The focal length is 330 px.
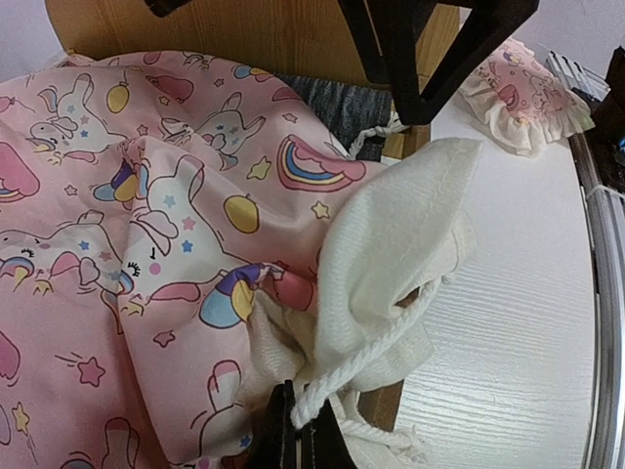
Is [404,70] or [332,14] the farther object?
[332,14]

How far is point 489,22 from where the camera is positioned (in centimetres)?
9.6

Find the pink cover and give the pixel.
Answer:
(118,245)

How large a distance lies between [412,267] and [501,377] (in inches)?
7.23

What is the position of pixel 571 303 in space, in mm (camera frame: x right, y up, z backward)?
(251, -70, -235)

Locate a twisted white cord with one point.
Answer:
(361,364)

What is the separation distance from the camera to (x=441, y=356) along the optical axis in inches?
8.67

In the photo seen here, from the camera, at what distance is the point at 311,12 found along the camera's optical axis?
20.3 cm

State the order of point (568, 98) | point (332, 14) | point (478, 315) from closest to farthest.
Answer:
point (332, 14), point (478, 315), point (568, 98)

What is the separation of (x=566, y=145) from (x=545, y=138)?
0.057 meters

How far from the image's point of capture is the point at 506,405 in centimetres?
19.7

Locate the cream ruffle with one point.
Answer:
[391,265]

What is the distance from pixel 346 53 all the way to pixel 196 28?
125mm

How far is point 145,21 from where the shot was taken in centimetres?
23.0

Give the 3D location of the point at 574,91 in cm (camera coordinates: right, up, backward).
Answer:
(42.9, 21.7, -37.2)

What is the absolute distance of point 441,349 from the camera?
223 millimetres

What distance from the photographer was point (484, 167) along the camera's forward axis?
31.0 cm

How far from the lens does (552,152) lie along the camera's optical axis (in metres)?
0.327

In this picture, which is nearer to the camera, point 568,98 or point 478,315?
point 478,315

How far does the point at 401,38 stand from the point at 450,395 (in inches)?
8.96
